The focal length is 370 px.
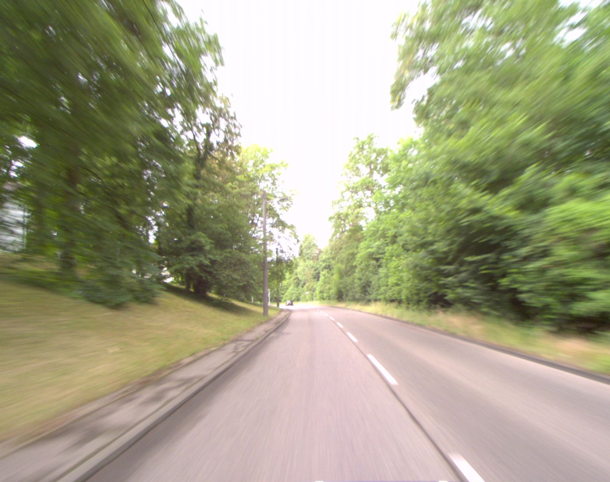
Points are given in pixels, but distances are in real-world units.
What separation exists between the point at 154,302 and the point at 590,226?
48.5ft

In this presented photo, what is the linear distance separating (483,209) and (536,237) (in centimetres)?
149

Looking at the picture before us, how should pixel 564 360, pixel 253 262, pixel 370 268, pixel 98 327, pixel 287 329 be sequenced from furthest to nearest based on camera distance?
pixel 370 268, pixel 253 262, pixel 287 329, pixel 98 327, pixel 564 360

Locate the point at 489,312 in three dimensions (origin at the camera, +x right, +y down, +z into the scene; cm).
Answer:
(618, 239, 1175)

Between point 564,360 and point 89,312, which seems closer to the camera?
point 564,360

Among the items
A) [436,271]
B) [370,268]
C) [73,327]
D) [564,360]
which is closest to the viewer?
[564,360]

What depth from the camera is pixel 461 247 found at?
40.6 feet

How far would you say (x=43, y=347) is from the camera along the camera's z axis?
694 cm

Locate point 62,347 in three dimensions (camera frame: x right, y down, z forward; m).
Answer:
(-4.82, 2.14, 7.29)

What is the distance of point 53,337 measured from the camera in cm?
758

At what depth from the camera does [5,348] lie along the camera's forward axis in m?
6.34

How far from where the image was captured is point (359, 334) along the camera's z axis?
15.1 metres

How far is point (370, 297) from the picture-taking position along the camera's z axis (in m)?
34.4

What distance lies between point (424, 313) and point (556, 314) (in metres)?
10.5

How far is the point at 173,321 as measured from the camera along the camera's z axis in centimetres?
1320

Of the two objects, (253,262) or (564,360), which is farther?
(253,262)

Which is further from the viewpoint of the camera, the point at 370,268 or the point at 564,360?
the point at 370,268

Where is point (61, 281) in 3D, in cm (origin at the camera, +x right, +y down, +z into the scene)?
(-797, 141, 1236)

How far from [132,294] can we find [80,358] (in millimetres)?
6850

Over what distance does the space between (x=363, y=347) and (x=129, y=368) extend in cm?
681

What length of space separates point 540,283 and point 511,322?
3.25 meters

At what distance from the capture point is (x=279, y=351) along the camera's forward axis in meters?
11.2

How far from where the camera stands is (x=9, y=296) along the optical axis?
893 cm
